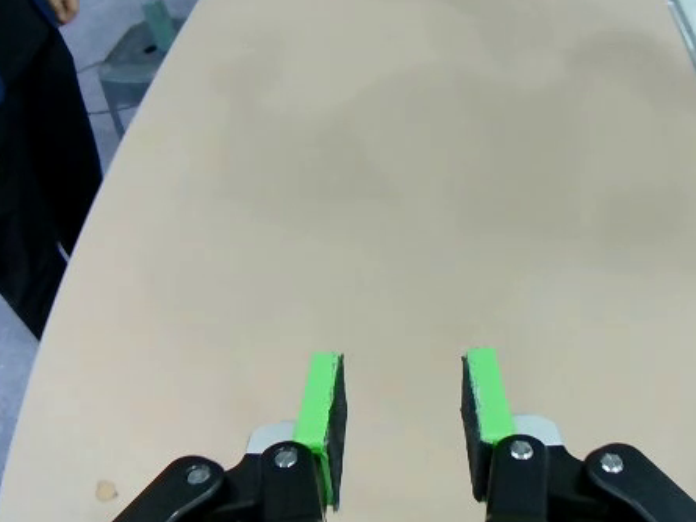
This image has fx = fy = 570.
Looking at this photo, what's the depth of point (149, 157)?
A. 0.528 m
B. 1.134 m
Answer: A. 0.528 m
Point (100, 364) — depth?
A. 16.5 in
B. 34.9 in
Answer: A. 16.5 in
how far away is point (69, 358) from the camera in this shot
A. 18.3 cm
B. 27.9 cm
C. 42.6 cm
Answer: C. 42.6 cm
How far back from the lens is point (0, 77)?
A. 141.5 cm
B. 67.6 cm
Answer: B. 67.6 cm
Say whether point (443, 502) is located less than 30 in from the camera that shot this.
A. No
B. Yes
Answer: B. Yes
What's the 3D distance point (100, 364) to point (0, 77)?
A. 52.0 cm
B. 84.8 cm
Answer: A. 52.0 cm
